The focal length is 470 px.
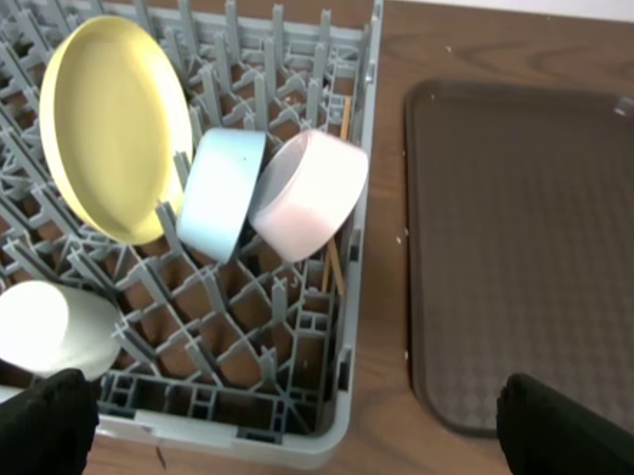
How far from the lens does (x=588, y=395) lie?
1.352 feet

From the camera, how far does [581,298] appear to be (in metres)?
0.456

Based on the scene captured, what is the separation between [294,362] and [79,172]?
9.10 inches

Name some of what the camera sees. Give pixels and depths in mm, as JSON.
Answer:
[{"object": "white cup", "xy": [49, 329], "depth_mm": 310}, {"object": "yellow plate", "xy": [113, 125], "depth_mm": 381}, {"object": "chopsticks", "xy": [334, 253], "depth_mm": 377}]

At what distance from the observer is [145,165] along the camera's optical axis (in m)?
0.419

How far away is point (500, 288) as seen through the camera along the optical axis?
456mm

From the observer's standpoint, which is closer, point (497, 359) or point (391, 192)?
point (497, 359)

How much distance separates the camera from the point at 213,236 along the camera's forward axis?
1.161ft

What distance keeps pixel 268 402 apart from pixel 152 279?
142 millimetres

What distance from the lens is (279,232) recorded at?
1.209 feet

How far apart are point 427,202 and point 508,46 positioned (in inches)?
11.34

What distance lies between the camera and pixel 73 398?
90mm

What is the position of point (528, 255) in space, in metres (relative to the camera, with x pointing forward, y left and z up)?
(0.476, -0.212, -0.018)

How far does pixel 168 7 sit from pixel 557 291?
1.961 ft

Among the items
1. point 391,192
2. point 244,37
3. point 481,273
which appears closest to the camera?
point 481,273

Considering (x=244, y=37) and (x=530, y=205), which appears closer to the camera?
(x=530, y=205)

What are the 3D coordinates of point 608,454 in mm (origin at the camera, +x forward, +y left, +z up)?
(67, -41, -30)

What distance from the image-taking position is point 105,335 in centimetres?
35.6
